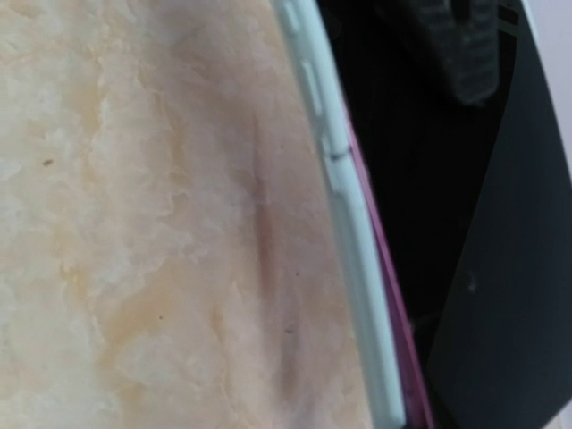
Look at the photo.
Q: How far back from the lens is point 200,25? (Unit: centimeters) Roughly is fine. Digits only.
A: 30
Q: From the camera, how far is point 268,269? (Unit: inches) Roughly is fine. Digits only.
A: 10
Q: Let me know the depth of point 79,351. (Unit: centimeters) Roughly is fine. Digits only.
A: 18
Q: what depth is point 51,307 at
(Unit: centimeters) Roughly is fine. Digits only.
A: 18
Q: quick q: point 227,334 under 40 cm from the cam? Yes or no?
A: Yes.
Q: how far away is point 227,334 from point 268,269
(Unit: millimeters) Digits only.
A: 49
